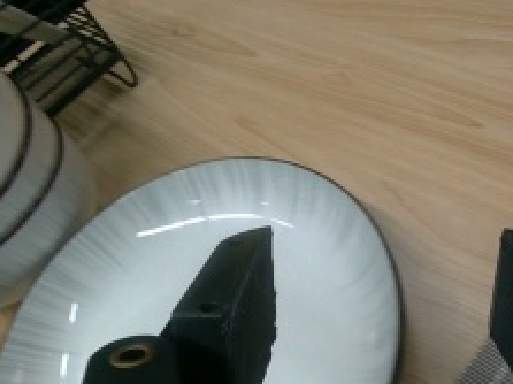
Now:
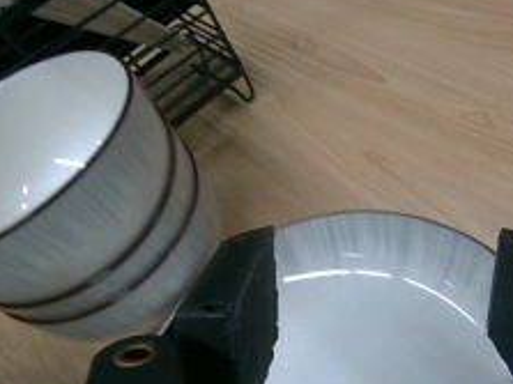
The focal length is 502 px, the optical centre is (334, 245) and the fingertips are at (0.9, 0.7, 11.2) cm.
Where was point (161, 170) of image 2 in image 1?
[16, 133]
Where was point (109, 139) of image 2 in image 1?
out of view
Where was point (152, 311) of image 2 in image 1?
[26, 269]
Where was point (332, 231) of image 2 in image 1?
[194, 182]
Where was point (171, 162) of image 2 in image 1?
[27, 126]
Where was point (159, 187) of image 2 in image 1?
[15, 148]
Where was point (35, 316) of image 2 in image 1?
out of view
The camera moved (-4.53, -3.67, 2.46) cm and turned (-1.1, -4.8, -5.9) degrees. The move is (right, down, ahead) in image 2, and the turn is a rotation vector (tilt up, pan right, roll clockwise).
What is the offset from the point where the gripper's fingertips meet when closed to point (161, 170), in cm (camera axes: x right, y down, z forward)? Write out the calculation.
Match in image 1: (16, 133)
Lens distortion: small
Corrected for the turn = (16, 133) rotated by (1.1, 4.8, 5.9) degrees = (83, 100)
Parallax in x = 83 − 161 = -78 px
Pixels from centre = 83 − 334 = -251 px
Depth = (focal length × move right − pixels from centre × move ahead) ÷ parallax = (502 × (-4.53) − (-251) × 2.46) ÷ (-78) = (-2274.06 − (-617.46)) ÷ (-78) = -1656.6 ÷ (-78) = 21.2 cm
Right of the camera = (x − centre x) × depth ÷ focal length = (161 − 334) × 21.2 ÷ 502 = -7.3 cm
Down from the camera = (y − centre y) × depth ÷ focal length = (170 − 245) × 21.2 ÷ 502 = -3.2 cm
From the fingertips = (right, down, depth) − fingertips = (-7.3, -3.2, 21.2) − (0.9, 0.7, 11.2) = (-8.2, -3.9, 10.0) cm
Between the fingers? no
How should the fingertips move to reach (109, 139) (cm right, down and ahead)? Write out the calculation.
Match in image 1: out of view, so can't triangulate
Estimated depth ≈ 17.2 cm
Right of the camera = (x − centre x) × depth ÷ focal length = (109 − 334) × 17.2 ÷ 502 = -7.7 cm
Down from the camera = (y − centre y) × depth ÷ focal length = (139 − 245) × 17.2 ÷ 502 = -3.6 cm
From the fingertips = (right, down, depth) − fingertips = (-7.7, -3.6, 17.2) − (0.9, 0.7, 11.2) = (-8.6, -4.3, 6.0) cm
Between the fingers? no
